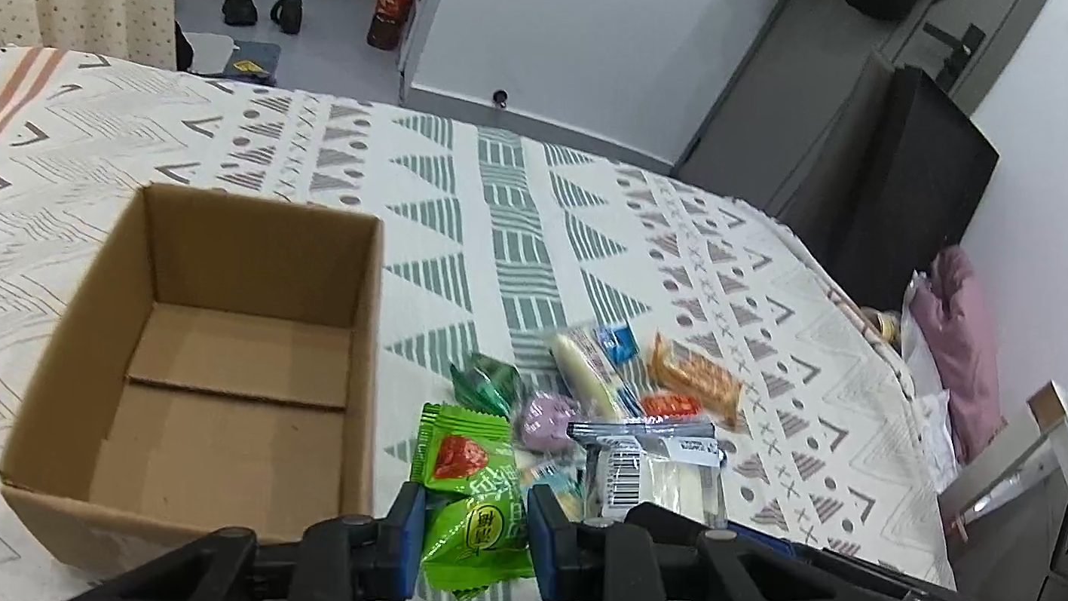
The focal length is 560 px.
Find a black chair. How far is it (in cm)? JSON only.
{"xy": [907, 185], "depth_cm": 62.9}
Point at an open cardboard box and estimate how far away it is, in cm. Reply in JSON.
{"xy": [213, 358], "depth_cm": 32.0}
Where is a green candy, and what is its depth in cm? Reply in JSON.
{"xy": [485, 381], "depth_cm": 35.5}
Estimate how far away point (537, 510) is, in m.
0.129
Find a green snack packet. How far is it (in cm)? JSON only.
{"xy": [473, 494], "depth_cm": 14.3}
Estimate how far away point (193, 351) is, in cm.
31.9
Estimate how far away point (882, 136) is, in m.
0.626
